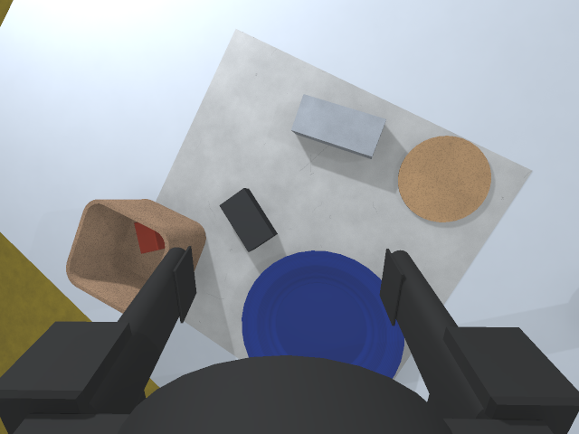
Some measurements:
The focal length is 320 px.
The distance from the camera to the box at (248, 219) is 41 cm.
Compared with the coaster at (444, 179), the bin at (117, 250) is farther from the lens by 10 cm.
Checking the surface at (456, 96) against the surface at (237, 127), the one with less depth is the surface at (456, 96).
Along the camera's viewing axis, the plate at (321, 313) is 42 cm out.
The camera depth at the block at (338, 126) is 38 cm.
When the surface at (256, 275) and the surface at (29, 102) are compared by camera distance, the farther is the surface at (29, 102).
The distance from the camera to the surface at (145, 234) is 44 cm.
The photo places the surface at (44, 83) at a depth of 50 cm.
